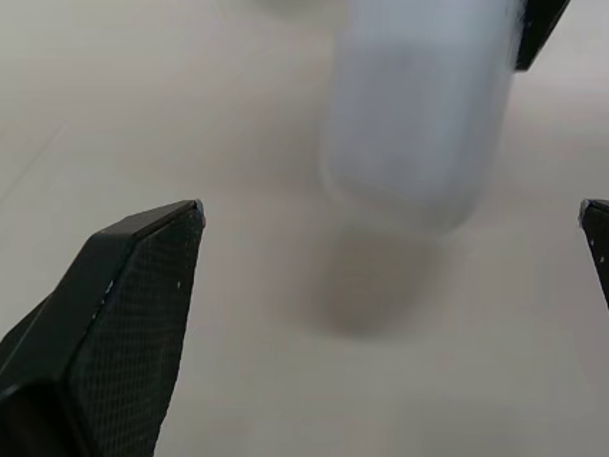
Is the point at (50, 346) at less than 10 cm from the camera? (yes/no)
Yes.
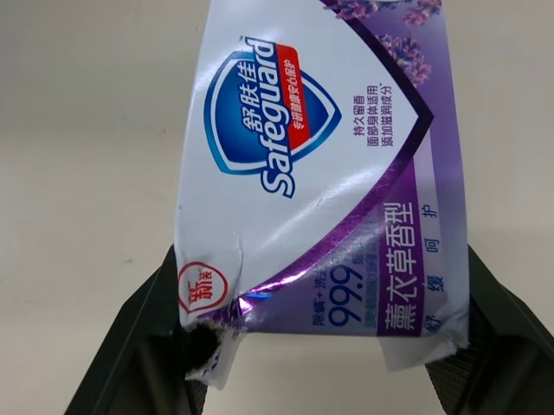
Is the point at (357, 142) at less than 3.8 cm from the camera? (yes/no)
No.
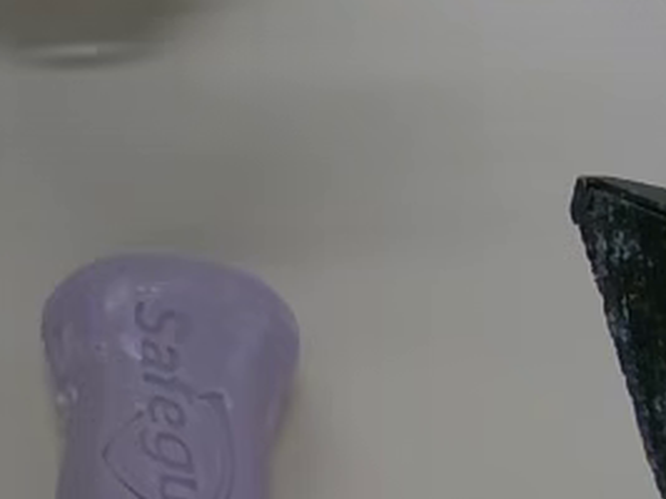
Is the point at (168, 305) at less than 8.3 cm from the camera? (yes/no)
No.
